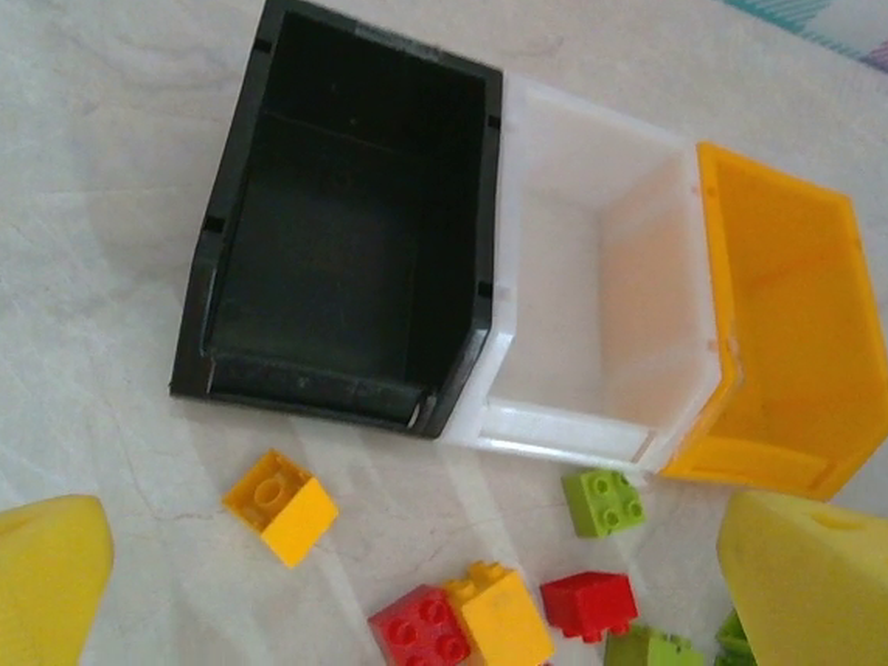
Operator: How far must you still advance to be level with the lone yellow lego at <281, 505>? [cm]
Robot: 12.3 cm
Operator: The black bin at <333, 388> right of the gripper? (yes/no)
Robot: no
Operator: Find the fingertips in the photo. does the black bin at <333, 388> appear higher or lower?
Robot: higher
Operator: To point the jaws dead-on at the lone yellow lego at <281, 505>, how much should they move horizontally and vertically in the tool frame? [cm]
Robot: left 5.4 cm, then down 11.9 cm
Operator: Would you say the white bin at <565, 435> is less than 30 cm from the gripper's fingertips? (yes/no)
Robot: yes
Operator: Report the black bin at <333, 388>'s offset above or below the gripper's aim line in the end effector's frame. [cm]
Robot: down 7.9 cm
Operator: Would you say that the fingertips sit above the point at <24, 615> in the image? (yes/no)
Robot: yes
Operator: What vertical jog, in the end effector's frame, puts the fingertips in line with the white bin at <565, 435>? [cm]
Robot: down 11.7 cm
